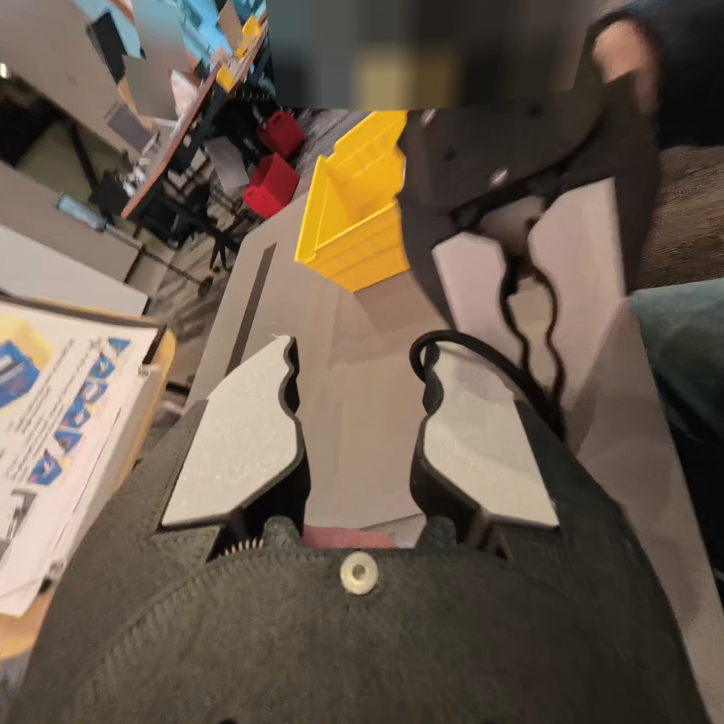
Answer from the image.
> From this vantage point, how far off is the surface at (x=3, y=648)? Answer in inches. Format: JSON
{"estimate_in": 10.3}
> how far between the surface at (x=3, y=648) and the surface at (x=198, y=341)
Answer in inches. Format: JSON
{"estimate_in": 107.5}
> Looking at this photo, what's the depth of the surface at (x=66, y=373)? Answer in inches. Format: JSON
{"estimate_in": 13.6}
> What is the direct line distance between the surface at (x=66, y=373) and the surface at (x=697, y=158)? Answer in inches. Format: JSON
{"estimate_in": 59.9}
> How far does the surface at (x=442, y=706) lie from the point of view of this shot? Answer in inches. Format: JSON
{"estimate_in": 1.5}
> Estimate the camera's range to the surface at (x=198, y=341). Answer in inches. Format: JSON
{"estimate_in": 106.5}
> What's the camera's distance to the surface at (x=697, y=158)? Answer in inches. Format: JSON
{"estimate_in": 34.3}
